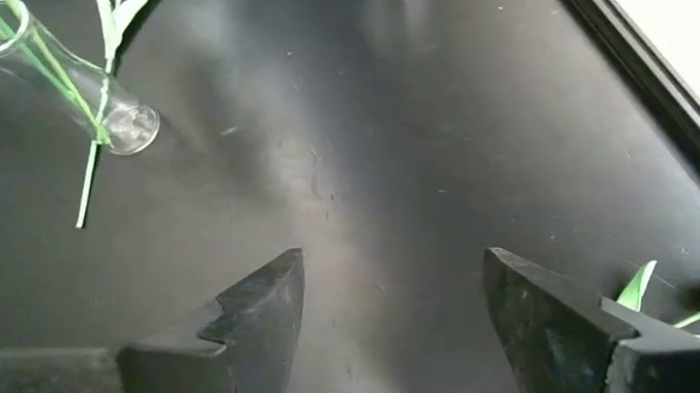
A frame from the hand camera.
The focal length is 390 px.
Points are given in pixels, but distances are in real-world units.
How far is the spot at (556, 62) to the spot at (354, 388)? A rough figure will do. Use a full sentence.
Taking depth into account, the spot at (556, 62) and the spot at (354, 388) are 14 in apart.
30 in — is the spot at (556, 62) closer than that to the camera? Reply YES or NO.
YES
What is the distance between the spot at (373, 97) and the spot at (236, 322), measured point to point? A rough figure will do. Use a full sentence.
The Euclidean distance from the spot at (373, 97) to the spot at (236, 322) measures 13 in.
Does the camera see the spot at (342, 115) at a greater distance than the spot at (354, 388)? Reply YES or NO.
YES
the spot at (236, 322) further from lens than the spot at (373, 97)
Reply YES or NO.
NO
